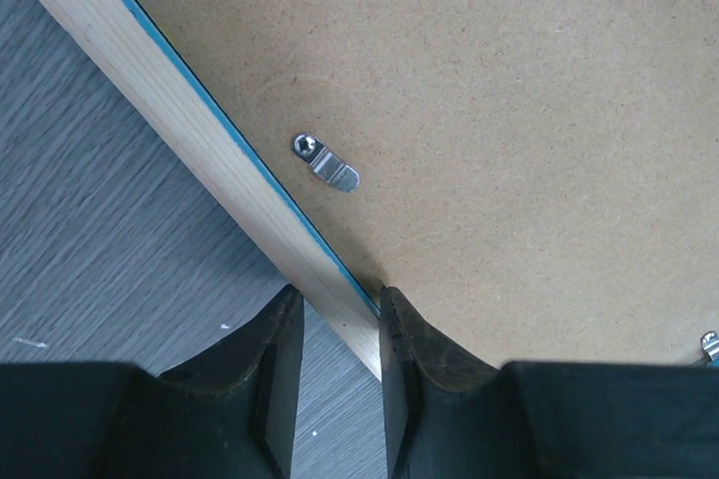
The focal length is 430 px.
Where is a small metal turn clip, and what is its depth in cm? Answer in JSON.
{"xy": [328, 164], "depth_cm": 13.2}
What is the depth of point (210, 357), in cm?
8.4
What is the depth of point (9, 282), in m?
0.140
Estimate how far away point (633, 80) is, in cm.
13.3
